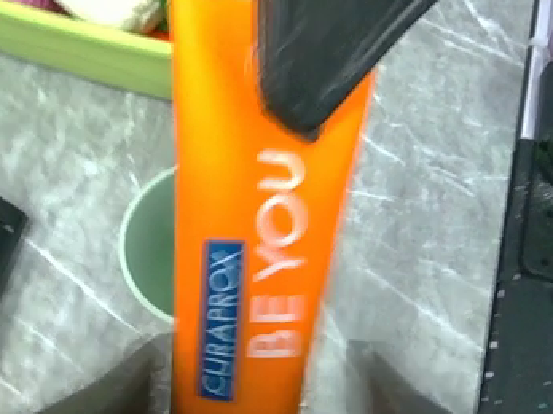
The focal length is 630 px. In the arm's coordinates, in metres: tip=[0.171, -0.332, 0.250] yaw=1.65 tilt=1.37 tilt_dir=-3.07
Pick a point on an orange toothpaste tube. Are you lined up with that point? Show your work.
Orange toothpaste tube: at (258, 188)
Spot straight below the gripper: (261, 353)
Error right in the picture ≈ -0.002 m
Error up in the picture ≈ 0.017 m
Picture right, in the arm's axes = (cos(yaw), sin(yaw)) = (cos(1.65), sin(1.65)) = (-0.079, 0.997)
Picture up, in the arm's axes = (-sin(yaw), cos(yaw)) = (-0.997, -0.079)
Move = error right × picture right + error up × picture up = -0.002 × (-0.079, 0.997) + 0.017 × (-0.997, -0.079) = (-0.017, -0.003) m
Target = tip + move = (0.171, -0.332) + (-0.017, -0.003) = (0.154, -0.335) m
Distance to move = √((-0.017)² + (-0.003)²) = 0.017 m
Lined up (within 0.02 m)? 0.017 < 0.02, so yes
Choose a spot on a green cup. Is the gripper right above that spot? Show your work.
Green cup: at (149, 223)
Spot straight below the gripper: (261, 353)
Error right in the picture ≈ -0.056 m
Error up in the picture ≈ 0.106 m
Picture right, in the arm's axes = (cos(yaw), sin(yaw)) = (cos(1.65), sin(1.65)) = (-0.079, 0.997)
Picture up, in the arm's axes = (-sin(yaw), cos(yaw)) = (-0.997, -0.079)
Move = error right × picture right + error up × picture up = -0.056 × (-0.079, 0.997) + 0.106 × (-0.997, -0.079) = (-0.101, -0.064) m
Target = tip + move = (0.171, -0.332) + (-0.101, -0.064) = (0.070, -0.396) m
Distance to move = √((-0.101)² + (-0.064)²) = 0.120 m
Lined up (within 0.02 m)? 0.120 ≥ 0.02, so no
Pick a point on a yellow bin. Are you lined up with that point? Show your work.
Yellow bin: at (120, 59)
Spot straight below the gripper: (261, 353)
Error right in the picture ≈ -0.103 m
Error up in the picture ≈ 0.272 m
Picture right, in the arm's axes = (cos(yaw), sin(yaw)) = (cos(1.65), sin(1.65)) = (-0.079, 0.997)
Picture up, in the arm's axes = (-sin(yaw), cos(yaw)) = (-0.997, -0.079)
Move = error right × picture right + error up × picture up = -0.103 × (-0.079, 0.997) + 0.272 × (-0.997, -0.079) = (-0.263, -0.124) m
Target = tip + move = (0.171, -0.332) + (-0.263, -0.124) = (-0.092, -0.456) m
Distance to move = √((-0.263)² + (-0.124)²) = 0.291 m
Lined up (within 0.02 m)? 0.291 ≥ 0.02, so no
